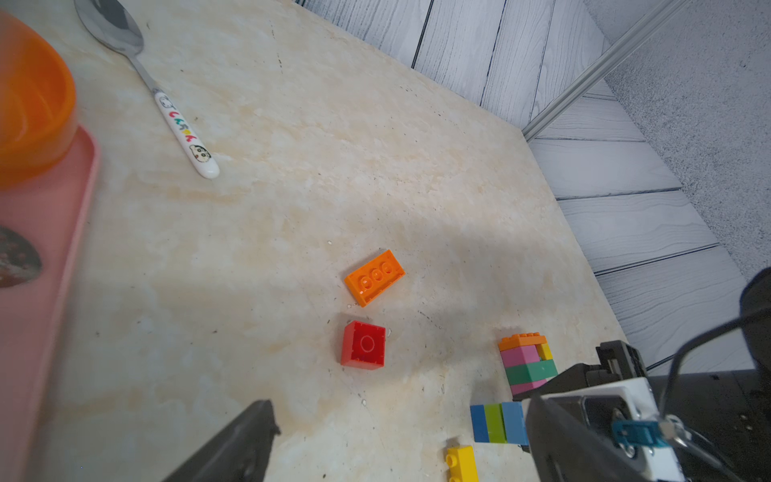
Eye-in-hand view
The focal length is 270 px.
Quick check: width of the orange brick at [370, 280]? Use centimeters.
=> 3.1
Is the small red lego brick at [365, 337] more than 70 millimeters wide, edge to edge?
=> No
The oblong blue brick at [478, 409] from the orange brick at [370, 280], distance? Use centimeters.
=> 16.3
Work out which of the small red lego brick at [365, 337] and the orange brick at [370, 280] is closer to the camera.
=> small red lego brick
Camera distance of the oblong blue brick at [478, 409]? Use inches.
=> 10.8
